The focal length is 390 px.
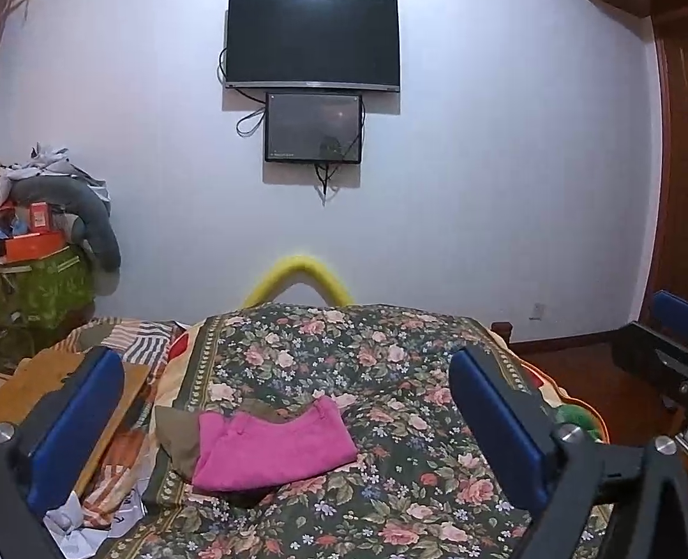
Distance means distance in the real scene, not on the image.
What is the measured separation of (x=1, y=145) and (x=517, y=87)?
8.679 ft

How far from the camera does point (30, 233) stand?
1.154m

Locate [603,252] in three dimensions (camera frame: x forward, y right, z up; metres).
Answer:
(1.930, 1.531, 0.111)

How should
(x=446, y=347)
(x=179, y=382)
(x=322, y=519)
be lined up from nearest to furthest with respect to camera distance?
1. (x=322, y=519)
2. (x=179, y=382)
3. (x=446, y=347)

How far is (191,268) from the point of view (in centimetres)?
168.2

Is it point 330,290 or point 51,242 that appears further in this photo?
point 330,290

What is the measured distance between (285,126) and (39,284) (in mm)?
1182

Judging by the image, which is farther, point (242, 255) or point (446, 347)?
point (242, 255)

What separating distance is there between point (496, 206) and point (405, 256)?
51.1cm

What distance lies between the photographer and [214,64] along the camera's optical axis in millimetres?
1422

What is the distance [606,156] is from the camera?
1758 millimetres

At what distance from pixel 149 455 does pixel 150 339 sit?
1.740 ft

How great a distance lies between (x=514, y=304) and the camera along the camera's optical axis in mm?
1934

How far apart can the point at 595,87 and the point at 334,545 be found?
229.2 centimetres

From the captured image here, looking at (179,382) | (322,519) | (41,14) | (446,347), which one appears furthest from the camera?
(41,14)

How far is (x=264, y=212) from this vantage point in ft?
5.399

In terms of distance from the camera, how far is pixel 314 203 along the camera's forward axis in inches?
65.24

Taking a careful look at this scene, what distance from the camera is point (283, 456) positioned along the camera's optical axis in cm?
55.8

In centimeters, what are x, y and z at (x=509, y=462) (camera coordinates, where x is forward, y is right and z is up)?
(8.3, 4.2, -4.5)

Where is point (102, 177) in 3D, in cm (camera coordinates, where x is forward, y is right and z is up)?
(150.3, -109.7, 45.5)

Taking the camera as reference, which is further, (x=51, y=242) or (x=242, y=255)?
(x=242, y=255)

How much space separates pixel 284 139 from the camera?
148.8 cm

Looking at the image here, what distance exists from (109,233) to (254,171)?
2.329 ft
